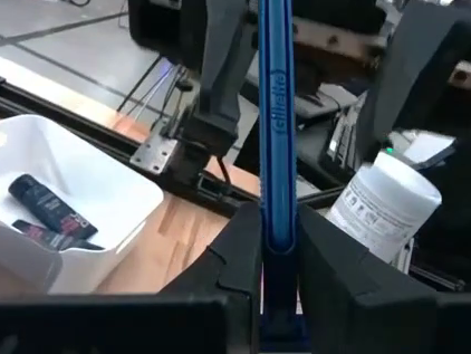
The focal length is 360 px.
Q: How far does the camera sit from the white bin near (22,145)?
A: That's 424 mm.
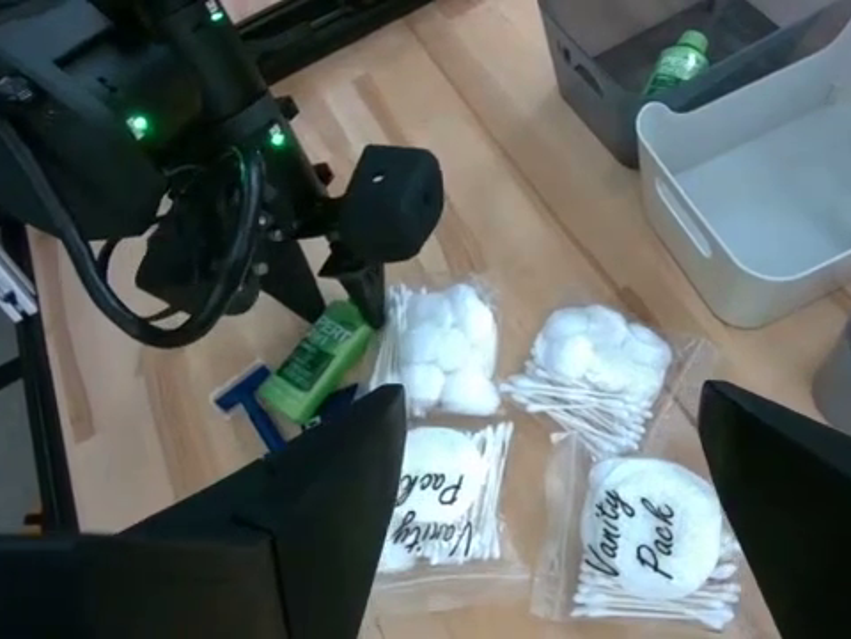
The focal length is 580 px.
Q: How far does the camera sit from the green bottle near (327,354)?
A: That's 366 mm.
